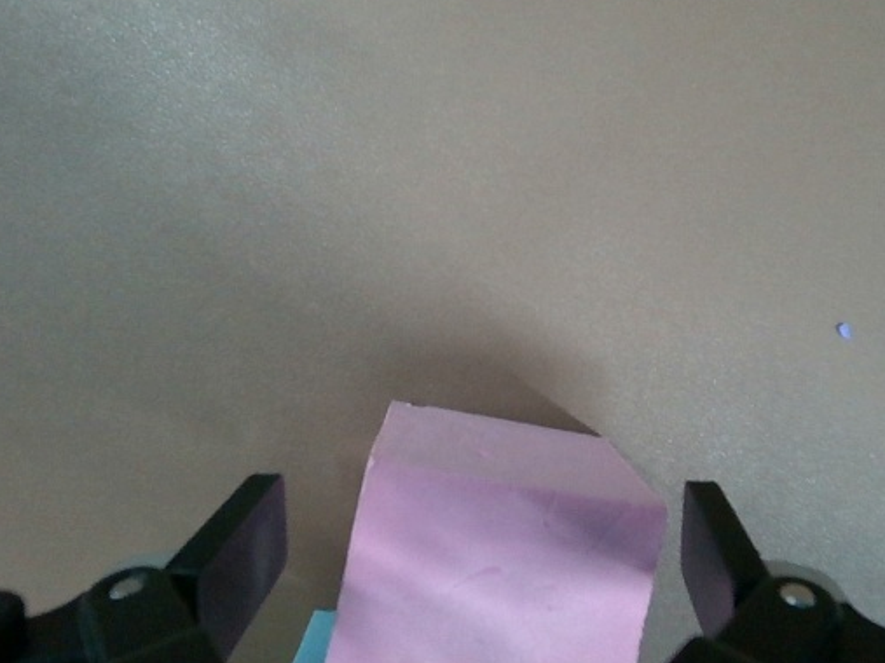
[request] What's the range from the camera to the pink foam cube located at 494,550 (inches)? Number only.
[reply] 5.3
